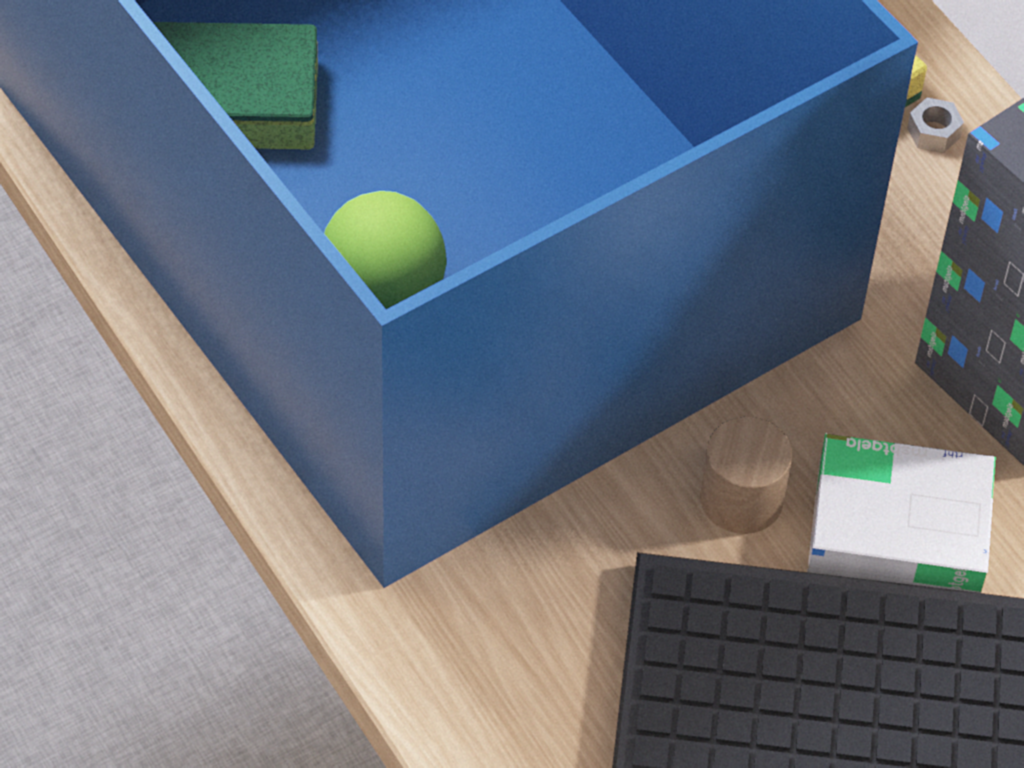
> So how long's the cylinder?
~0.06m
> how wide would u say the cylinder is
~0.04m
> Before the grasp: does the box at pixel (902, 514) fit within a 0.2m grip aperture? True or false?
true
